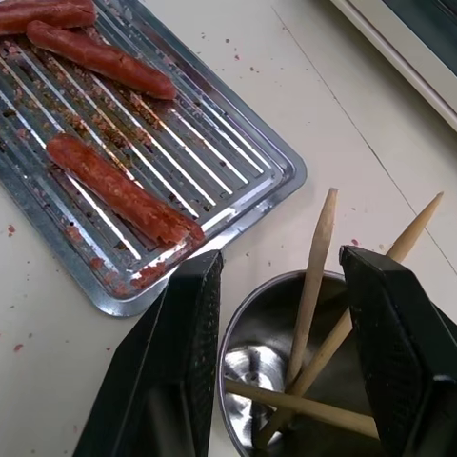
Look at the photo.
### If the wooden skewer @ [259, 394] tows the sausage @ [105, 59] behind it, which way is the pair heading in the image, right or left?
Right.

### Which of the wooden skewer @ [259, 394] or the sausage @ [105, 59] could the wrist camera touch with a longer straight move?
The sausage.

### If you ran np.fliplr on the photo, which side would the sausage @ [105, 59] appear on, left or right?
Right.

